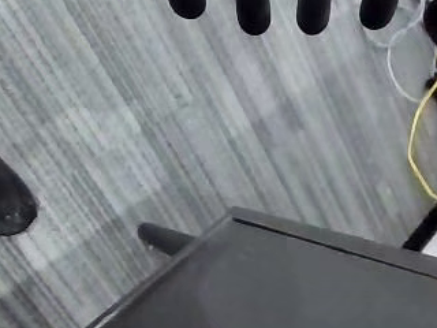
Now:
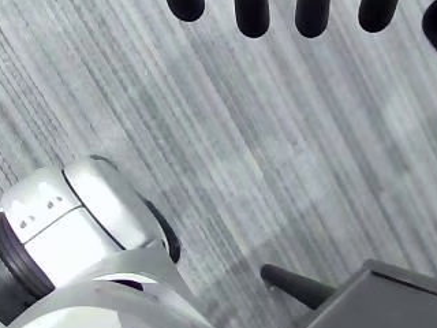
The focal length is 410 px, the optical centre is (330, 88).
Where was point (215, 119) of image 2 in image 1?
[80, 65]
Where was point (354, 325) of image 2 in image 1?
[207, 270]
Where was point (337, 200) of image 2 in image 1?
[226, 155]
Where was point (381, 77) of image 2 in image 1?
[278, 31]
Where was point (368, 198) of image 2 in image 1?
[259, 154]
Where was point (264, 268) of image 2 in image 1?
[141, 227]
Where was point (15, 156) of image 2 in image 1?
out of view
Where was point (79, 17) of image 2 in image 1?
out of view
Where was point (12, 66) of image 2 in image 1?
out of view
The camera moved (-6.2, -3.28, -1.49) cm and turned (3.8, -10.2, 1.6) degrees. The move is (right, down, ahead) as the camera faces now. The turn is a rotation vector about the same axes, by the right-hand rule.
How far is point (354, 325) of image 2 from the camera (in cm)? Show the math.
Same point in image 1: (207, 270)
Lens distortion: small
Without the rotation = (207, 270) rotated by (-3.8, 10.2, -1.6) degrees = (286, 299)
Parallax in x = 286 - 354 = -68 px
Pixels from centre = 286 - 330 = -44 px
Depth = (focal length · move right - pixels from centre · move ahead) / parallax = (410 · (-6.2) - (-44) · (-1.49)) / (-68) = (-2542 - 65.56) / (-68) = -2607.56 / (-68) = 38.3 cm
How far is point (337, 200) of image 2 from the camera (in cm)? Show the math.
Same point in image 1: (226, 155)
Lens distortion: small
Without the rotation = (226, 155) rotated by (-3.8, 10.2, -1.6) degrees = (302, 183)
Parallax in x = 302 - 337 = -35 px
Pixels from centre = 302 - 330 = -28 px
Depth = (focal length · move right - pixels from centre · move ahead) / parallax = (410 · (-6.2) - (-28) · (-1.49)) / (-35) = (-2542 - 41.72) / (-35) = -2583.72 / (-35) = 73.8 cm
